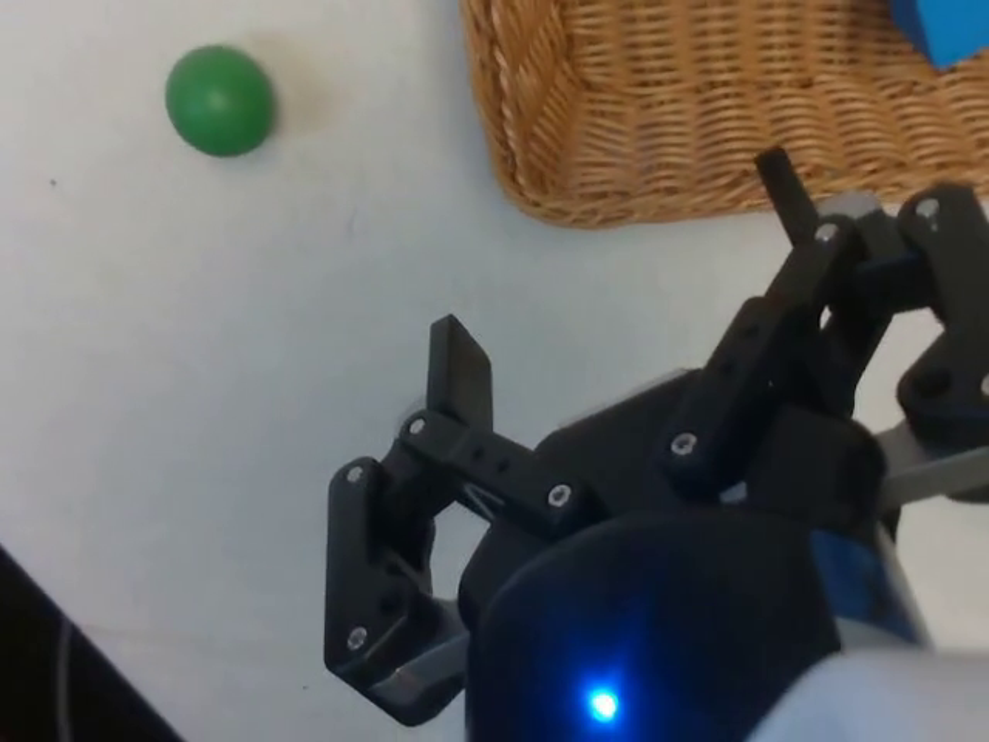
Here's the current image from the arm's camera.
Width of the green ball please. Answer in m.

Around 0.04 m

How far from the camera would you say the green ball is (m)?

Around 0.37 m

